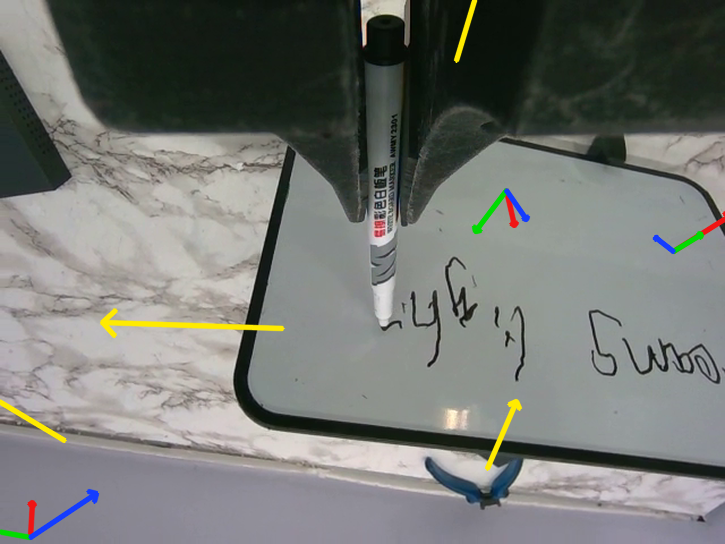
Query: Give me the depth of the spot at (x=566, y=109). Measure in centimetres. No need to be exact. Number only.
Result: 3
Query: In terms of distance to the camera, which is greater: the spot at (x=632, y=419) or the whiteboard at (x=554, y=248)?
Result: whiteboard at (x=554, y=248)
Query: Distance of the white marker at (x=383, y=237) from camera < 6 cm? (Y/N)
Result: N
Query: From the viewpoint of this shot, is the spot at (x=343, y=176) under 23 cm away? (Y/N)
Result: Y
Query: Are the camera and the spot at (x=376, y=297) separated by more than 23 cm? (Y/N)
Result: N
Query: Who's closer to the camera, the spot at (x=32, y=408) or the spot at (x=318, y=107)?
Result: spot at (x=318, y=107)
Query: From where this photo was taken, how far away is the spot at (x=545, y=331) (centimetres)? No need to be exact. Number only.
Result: 22
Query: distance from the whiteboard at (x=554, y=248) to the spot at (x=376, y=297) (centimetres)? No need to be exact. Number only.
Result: 13
